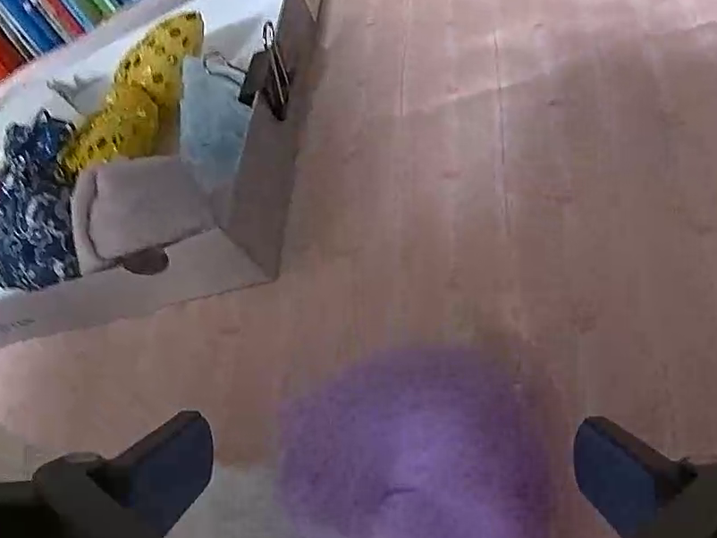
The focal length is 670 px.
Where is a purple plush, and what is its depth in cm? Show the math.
Pixel: (414, 460)
Edges: (284, 508), (540, 446)
Size in pixels = √((540 - 284)² + (508 - 446)²) = 263 px
Actual size ≈ 5.4 cm
Depth = focal length · actual size / size in pixels = 670 · 5.4 / 263 = 13.8 cm
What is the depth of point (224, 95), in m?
0.280
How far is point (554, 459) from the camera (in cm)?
17.5
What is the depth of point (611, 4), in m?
0.268
